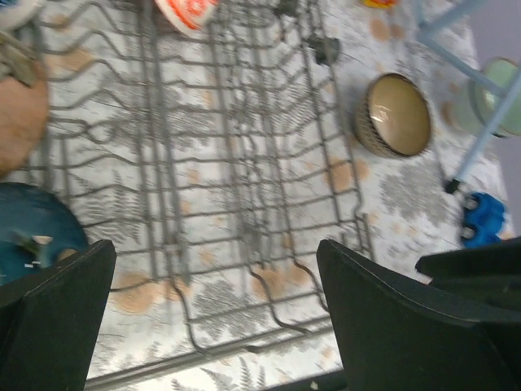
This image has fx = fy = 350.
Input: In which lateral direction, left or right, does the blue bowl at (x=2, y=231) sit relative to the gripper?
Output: left
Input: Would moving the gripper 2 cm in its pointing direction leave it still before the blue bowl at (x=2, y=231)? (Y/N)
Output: Y.
